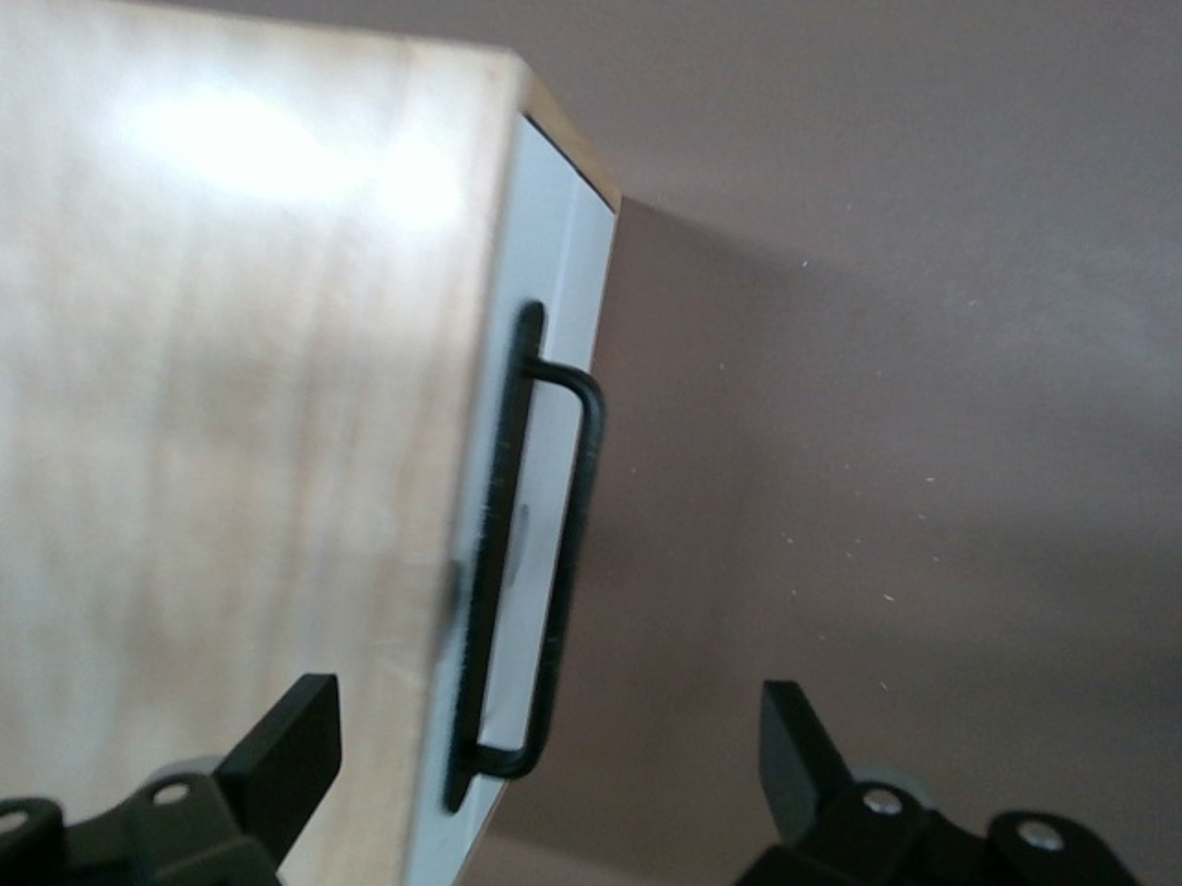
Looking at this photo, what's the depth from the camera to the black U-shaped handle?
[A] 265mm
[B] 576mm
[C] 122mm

A

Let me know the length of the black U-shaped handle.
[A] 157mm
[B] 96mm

A

